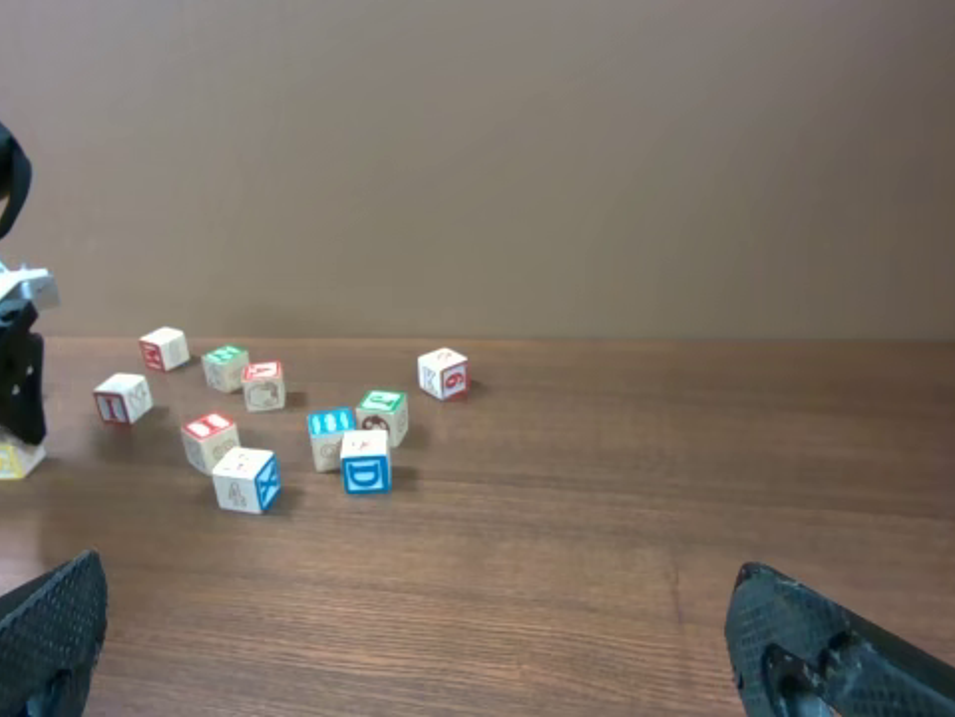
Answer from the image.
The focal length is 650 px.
Measured sideways from the fingers, the position of the red-faced cube at <209, 435> is 143 mm to the left.
The TCP must translate sideways to align with the blue-faced cube at <365, 447>, by 36 mm to the left.
Counting only the direction the gripper points, the red-faced cube at <209, 435> is ahead of the jaw tips by 303 mm.
To be level with the blue-faced cube at <365, 447>, the gripper must still advance 278 mm.
